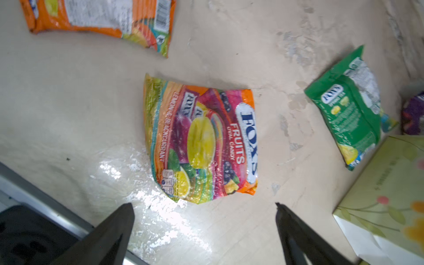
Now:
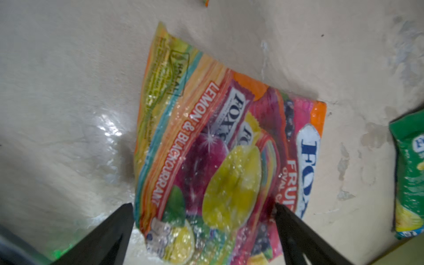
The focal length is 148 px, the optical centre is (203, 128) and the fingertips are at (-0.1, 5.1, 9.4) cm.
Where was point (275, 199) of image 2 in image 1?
[229, 144]
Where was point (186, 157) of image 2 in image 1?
[172, 129]
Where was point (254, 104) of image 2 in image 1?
[200, 97]
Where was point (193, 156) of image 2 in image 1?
[174, 128]
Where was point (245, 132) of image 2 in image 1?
[197, 110]
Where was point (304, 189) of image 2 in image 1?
[249, 139]
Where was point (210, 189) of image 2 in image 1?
[188, 144]
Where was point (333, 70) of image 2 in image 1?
[252, 70]
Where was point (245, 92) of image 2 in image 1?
[194, 92]
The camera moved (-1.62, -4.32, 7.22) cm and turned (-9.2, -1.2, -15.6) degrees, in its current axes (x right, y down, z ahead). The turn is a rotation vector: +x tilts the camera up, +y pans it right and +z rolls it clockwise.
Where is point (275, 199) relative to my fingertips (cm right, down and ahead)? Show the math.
Match in image 1: (229, 144)
Lens distortion: small
With the camera's turn undone = (229, 144) rotated by (9.2, 1.2, 15.6) degrees = (230, 127)
Shift in y = 127 - 199 = -72 px
Pixels from centre = 127 - 128 = -1 px
Depth = (focal length · move down - pixels from centre · move ahead) / shift = (148 · (-4.32) - (-1) · 7.22) / (-72) = (-639.36 - (-7.22)) / (-72) = -632.14 / (-72) = 8.8 cm
Right of the camera ≈ 4.3 cm
Down from the camera ≈ 3.9 cm
From the fingertips = (right, down, depth) - fingertips = (4.3, 3.9, 8.8) - (-0.1, 5.1, 9.4) = (4.4, -1.2, -0.6) cm
Between the fingers? maybe
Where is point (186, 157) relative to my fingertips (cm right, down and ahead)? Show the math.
Match in image 1: (172, 129)
Lens distortion: small
With the camera's turn undone = (172, 129) rotated by (9.2, 1.2, 15.6) degrees = (179, 97)
Shift in y = 97 - 157 = -60 px
Pixels from centre = 97 - 128 = -31 px
Depth = (focal length · move down - pixels from centre · move ahead) / shift = (148 · (-4.32) - (-31) · 7.22) / (-60) = (-639.36 - (-223.82)) / (-60) = -415.54 / (-60) = 6.9 cm
Right of the camera = (x - centre x) · depth / focal length = (186 - 203) · 6.9 / 148 = -0.8 cm
Down from the camera = (y - centre y) · depth / focal length = (157 - 128) · 6.9 / 148 = 1.4 cm
From the fingertips = (right, down, depth) - fingertips = (-0.8, 1.4, 6.9) - (-0.1, 5.1, 9.4) = (-0.7, -3.7, -2.5) cm
Between the fingers? no
